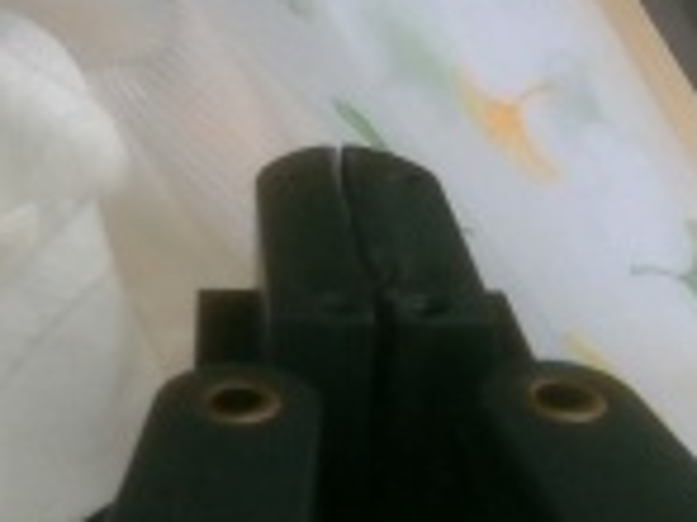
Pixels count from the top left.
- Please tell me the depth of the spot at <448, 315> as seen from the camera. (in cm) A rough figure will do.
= 8
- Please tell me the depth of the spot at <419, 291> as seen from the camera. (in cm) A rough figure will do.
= 9
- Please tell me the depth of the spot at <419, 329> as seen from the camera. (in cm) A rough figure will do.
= 8
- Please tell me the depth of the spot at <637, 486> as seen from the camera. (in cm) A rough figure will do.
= 6
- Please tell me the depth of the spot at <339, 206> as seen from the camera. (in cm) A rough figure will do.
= 10
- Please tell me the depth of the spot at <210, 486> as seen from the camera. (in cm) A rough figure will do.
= 6
